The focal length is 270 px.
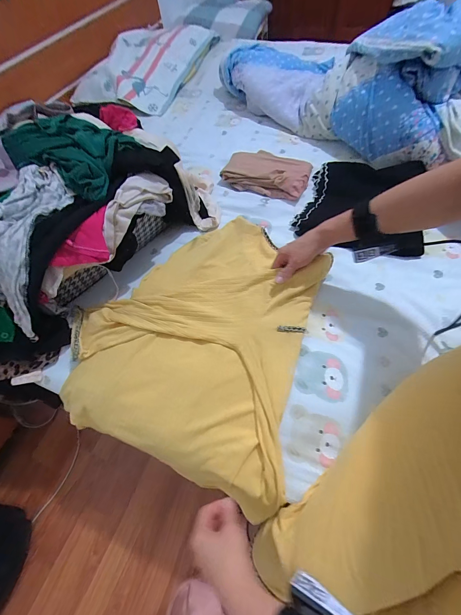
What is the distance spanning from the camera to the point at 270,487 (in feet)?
1.45

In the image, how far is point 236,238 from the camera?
662 mm

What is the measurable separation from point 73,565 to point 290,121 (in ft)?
5.09

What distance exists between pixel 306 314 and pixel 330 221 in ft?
0.60

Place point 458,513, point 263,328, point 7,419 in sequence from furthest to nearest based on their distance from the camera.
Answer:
point 7,419 → point 263,328 → point 458,513

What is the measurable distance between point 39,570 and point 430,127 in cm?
155.0

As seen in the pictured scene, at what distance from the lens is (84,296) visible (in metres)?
0.65

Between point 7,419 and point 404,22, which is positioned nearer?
point 404,22

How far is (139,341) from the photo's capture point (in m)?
0.55

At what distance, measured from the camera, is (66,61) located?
49.39 inches

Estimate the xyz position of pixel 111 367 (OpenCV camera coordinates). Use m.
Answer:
(-0.236, 0.119, 0.535)

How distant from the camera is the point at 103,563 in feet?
2.52

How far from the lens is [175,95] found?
119.0 centimetres

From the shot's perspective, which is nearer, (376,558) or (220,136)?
(376,558)

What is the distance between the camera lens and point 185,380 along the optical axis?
0.51 m

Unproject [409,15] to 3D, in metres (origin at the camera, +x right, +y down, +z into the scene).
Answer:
(0.430, -0.702, 0.649)

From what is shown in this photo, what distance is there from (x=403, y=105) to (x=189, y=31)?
1.27 meters

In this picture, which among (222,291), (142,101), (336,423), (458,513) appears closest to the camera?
(458,513)

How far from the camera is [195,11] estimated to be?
169.4 cm

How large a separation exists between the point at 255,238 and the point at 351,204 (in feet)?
0.90

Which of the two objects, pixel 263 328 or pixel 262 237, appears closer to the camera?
pixel 263 328

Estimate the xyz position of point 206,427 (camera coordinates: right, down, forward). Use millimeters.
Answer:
(-42, 210, 472)

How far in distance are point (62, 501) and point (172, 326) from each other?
768 millimetres
